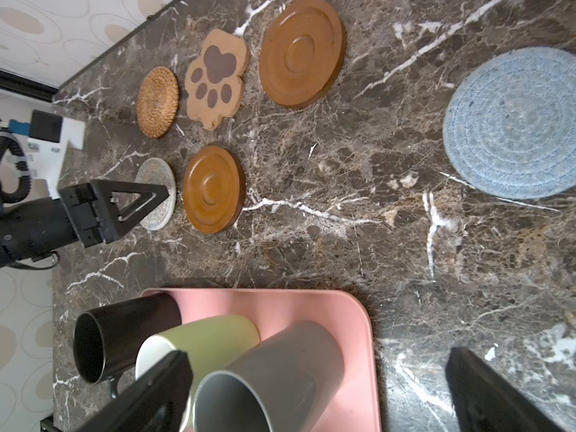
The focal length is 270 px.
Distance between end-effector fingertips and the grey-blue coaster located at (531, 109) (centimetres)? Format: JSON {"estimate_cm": 22.9}
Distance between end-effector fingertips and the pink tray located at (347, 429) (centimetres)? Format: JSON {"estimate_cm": 23.1}
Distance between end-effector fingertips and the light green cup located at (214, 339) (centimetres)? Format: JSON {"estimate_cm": 21.2}
